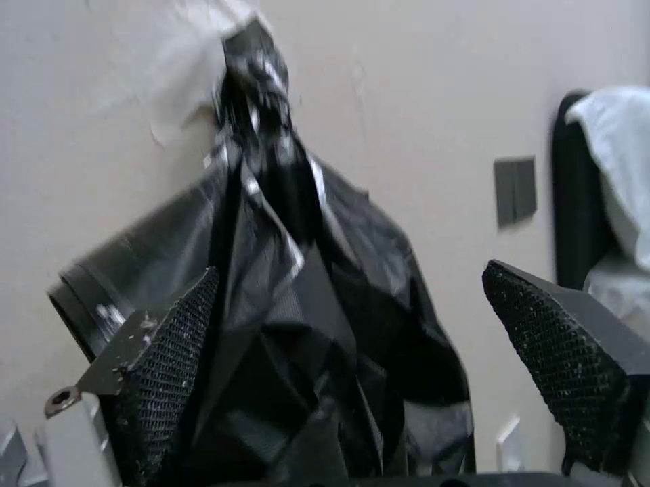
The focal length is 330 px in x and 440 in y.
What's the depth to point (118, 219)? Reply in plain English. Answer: From where the picture was taken, point (118, 219) is about 21.9 cm away.
